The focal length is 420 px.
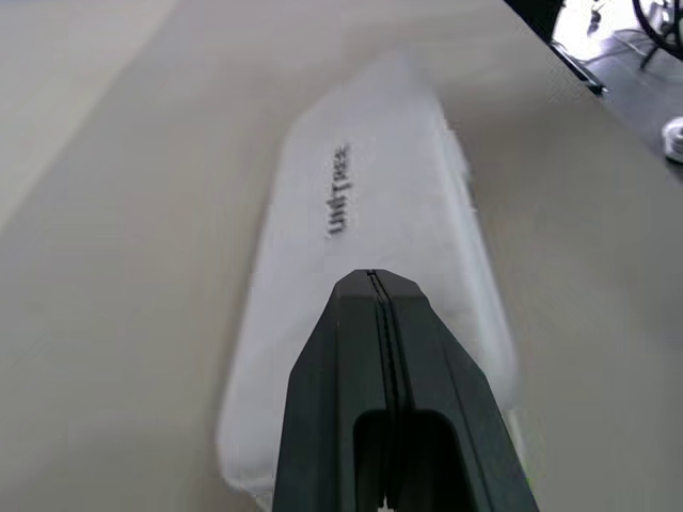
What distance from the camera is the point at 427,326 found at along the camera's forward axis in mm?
71

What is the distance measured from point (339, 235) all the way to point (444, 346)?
0.08 m

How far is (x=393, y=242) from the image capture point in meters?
0.12

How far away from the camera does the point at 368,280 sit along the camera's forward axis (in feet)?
0.28

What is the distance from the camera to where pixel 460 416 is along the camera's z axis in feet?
0.19

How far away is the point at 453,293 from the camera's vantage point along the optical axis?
0.10 meters

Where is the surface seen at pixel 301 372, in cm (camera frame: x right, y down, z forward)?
(-0.6, 1.8, 6.6)

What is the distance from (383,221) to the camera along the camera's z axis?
0.13 metres

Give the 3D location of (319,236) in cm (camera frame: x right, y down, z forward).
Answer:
(-0.7, -0.8, 14.7)

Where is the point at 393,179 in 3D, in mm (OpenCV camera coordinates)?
(18, -27, 145)

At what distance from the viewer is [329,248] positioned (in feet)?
0.46

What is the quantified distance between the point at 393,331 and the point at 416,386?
0.01 meters

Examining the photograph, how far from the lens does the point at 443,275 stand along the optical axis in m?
0.11

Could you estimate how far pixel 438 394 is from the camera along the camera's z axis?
6.1 cm

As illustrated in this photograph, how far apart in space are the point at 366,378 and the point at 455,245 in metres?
0.06
